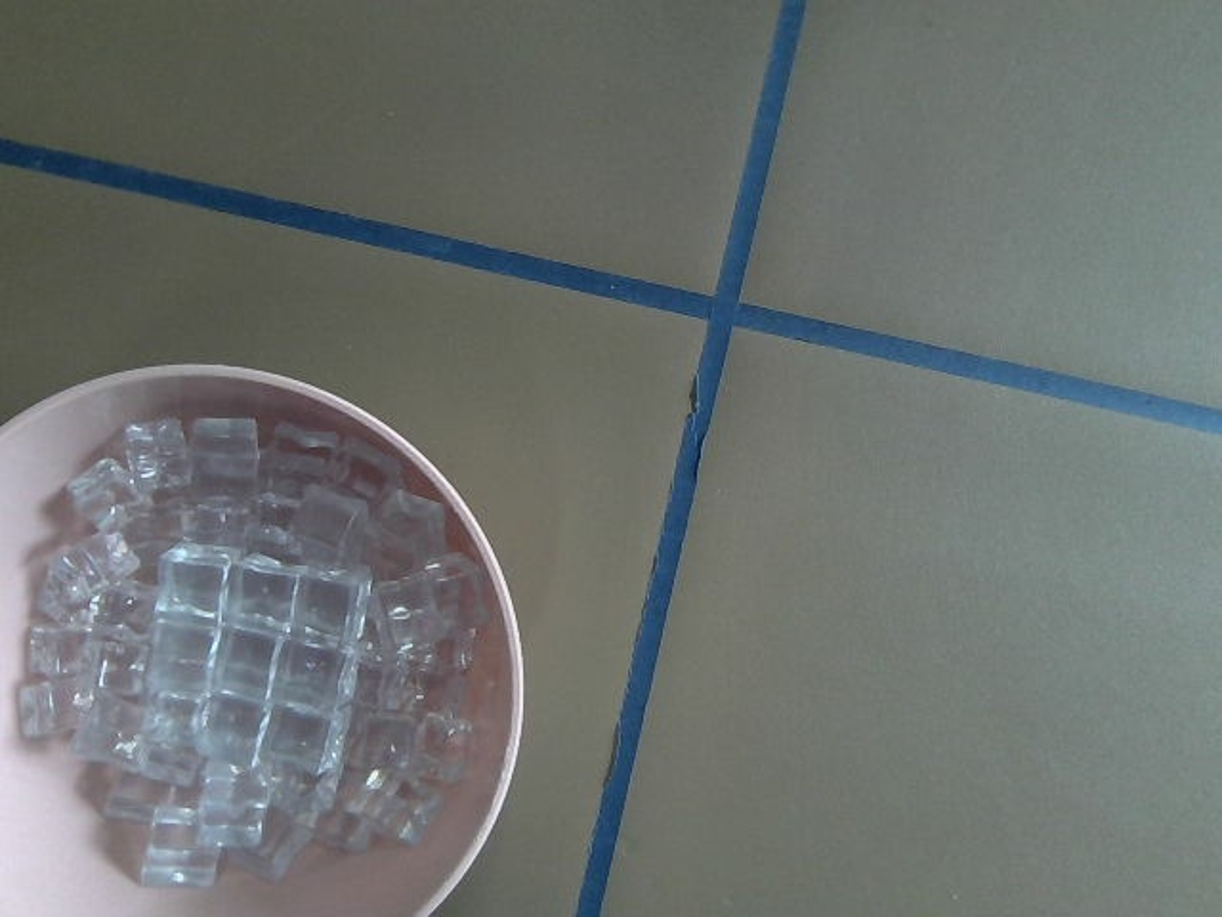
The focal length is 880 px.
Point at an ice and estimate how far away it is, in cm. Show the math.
Pixel: (159, 459)
Opposite edges: (151, 421), (165, 496)
Size in the image = √((165 - 151)² + (496 - 421)²) = 76 px
True size ≈ 2.8 cm
Distance from the camera = focal length · true size / size in the image = 880 · 2.8 / 76 = 32.4 cm
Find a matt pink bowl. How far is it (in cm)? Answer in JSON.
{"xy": [65, 860], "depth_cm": 31.0}
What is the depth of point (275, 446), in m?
0.33
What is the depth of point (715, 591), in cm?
37.3
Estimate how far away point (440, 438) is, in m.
0.37
